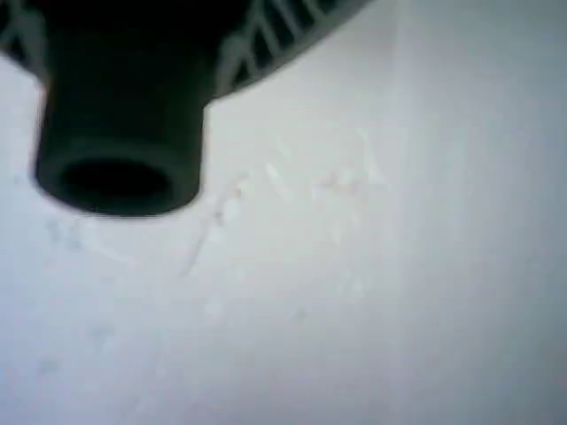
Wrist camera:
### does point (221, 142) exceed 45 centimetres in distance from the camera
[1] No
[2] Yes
1

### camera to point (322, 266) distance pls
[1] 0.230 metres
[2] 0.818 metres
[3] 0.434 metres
1

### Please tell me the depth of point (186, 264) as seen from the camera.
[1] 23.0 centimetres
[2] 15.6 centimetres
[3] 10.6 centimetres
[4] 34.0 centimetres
1

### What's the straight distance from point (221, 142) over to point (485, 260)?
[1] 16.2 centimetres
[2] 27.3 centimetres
1

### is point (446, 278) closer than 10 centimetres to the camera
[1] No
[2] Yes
1

